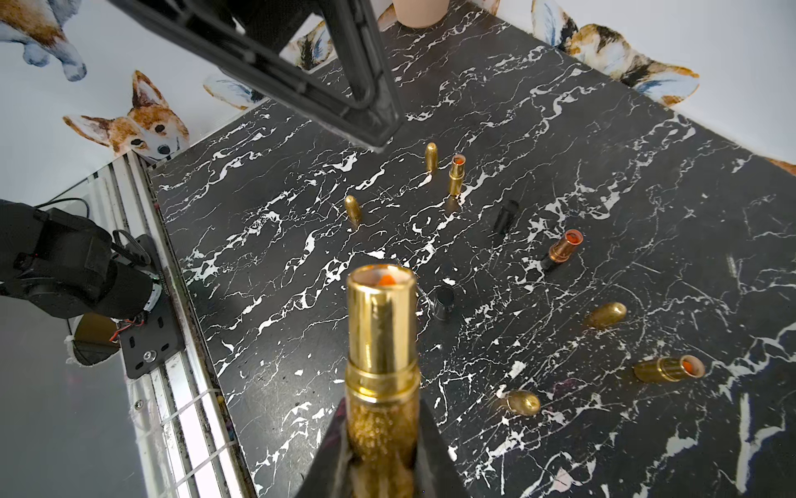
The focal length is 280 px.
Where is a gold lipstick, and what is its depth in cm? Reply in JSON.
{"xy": [382, 372], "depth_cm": 6.6}
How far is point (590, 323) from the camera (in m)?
0.30
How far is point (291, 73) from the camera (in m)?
0.09
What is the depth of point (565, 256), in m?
0.30
